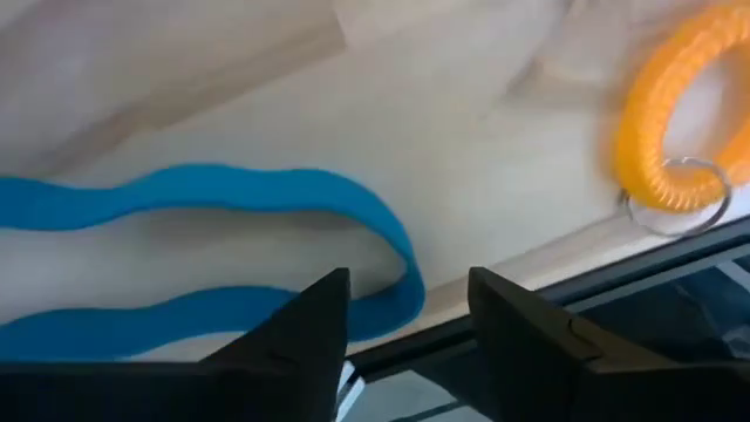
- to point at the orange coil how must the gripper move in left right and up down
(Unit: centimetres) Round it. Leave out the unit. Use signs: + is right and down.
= (+7, -3)
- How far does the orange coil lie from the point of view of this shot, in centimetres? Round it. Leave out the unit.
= 10
